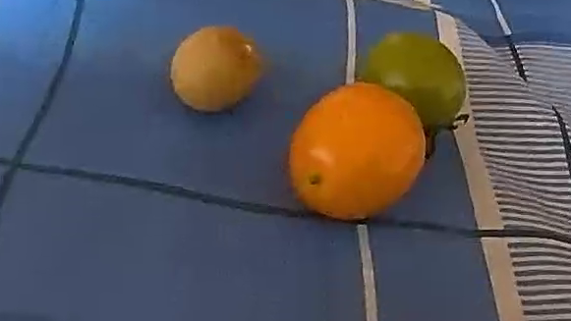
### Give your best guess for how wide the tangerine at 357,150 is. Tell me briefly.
Looks like 33 millimetres.

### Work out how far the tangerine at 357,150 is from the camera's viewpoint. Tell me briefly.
148 millimetres.

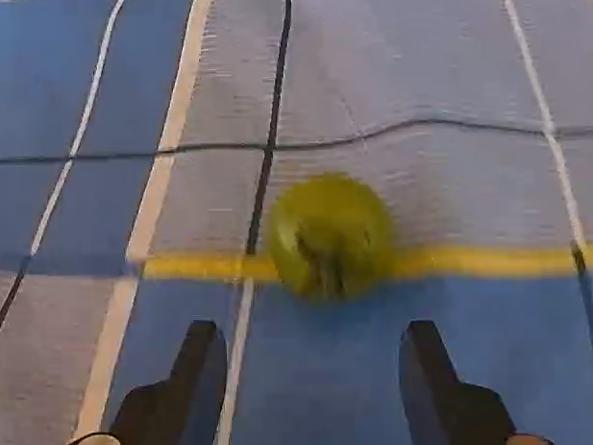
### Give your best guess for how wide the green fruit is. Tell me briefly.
Looks like 31 millimetres.

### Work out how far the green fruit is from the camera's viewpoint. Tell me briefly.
143 millimetres.

